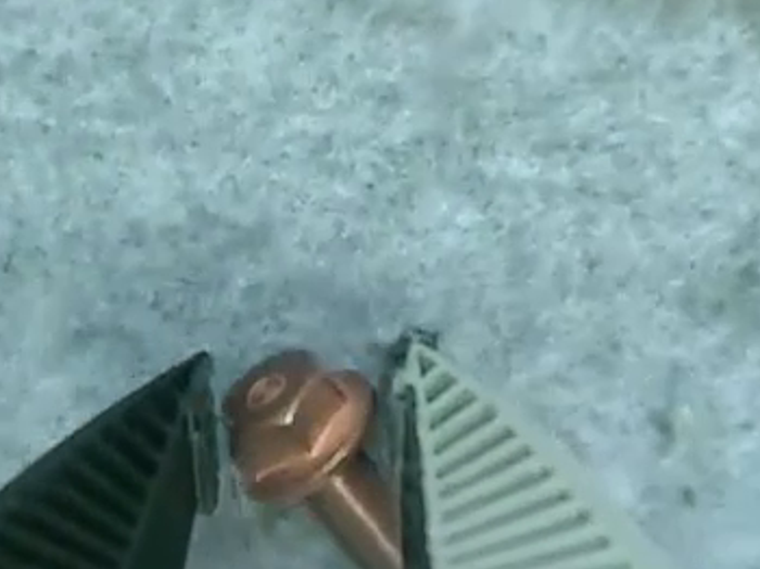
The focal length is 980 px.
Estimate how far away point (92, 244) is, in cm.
12.2
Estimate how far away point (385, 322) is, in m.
0.125
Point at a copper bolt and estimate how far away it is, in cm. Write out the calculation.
Position in the image: (296, 413)
Opposite edges: (254, 497), (374, 473)
Apparent span = √((374 − 254)² + (497 − 473)²) = 122 px
Physical span ≈ 1.5 cm
Distance from the camera = focal length × physical span ÷ apparent span = 980 × 1.5 ÷ 122 = 12.0 cm
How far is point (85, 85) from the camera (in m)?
0.117
